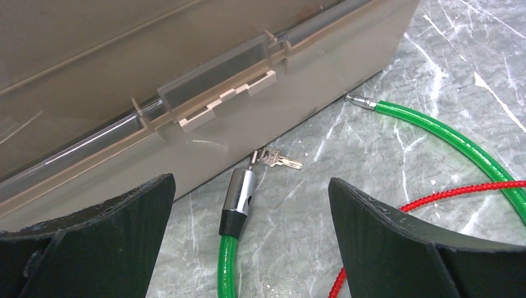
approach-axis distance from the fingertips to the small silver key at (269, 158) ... 7.7 cm.
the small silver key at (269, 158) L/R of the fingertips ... Right.
